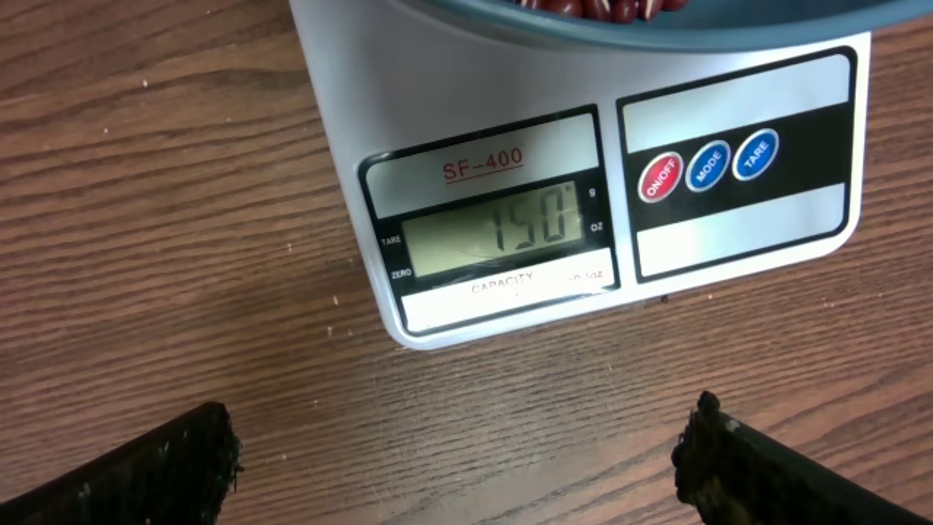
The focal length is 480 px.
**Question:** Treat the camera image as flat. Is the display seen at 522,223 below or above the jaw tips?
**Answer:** above

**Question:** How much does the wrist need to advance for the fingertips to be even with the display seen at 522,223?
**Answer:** 6.0 centimeters

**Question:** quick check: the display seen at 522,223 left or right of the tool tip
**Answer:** right

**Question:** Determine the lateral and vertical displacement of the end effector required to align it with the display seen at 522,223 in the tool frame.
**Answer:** 1.7 centimeters right, 2.2 centimeters up

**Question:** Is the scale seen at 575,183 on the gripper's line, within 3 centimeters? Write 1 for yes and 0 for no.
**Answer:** 0

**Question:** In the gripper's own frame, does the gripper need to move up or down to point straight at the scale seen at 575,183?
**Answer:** up

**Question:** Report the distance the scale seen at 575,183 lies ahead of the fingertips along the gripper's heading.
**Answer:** 6.3 centimeters

